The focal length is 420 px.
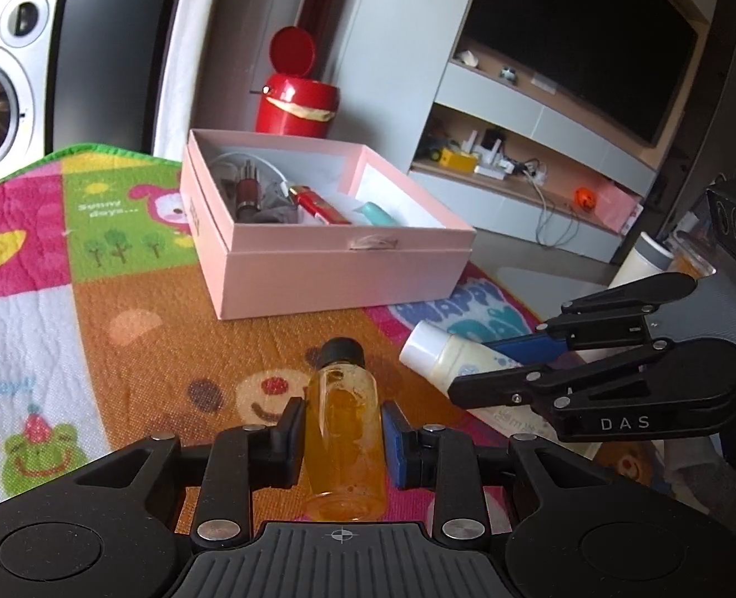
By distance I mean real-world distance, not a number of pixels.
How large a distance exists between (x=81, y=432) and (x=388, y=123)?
68.13 inches

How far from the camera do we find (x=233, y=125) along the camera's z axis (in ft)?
4.377

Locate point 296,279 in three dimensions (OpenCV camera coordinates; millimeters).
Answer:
(-45, -12, 260)

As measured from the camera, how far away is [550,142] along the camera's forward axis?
75.64 inches

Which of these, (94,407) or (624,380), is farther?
(94,407)

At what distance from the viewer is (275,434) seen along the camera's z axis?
102mm

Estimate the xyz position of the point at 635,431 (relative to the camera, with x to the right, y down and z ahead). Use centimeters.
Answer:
(10.1, 4.8, 12.6)

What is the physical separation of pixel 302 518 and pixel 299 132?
1.210 m

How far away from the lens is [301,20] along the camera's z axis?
4.393 feet

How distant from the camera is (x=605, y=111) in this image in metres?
1.927

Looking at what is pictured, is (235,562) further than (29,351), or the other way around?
(29,351)

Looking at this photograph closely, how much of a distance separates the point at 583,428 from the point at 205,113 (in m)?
1.467

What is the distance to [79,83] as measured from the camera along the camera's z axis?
34.47 inches

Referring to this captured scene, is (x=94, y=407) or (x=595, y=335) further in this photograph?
(x=595, y=335)

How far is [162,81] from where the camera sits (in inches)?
38.30

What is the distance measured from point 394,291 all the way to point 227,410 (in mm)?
159

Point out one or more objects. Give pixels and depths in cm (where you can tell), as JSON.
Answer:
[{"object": "tube", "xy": [456, 356]}, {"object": "vial", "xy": [345, 442], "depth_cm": 12.4}, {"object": "box", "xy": [339, 270], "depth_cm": 27.4}]

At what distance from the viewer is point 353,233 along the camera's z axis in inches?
10.36
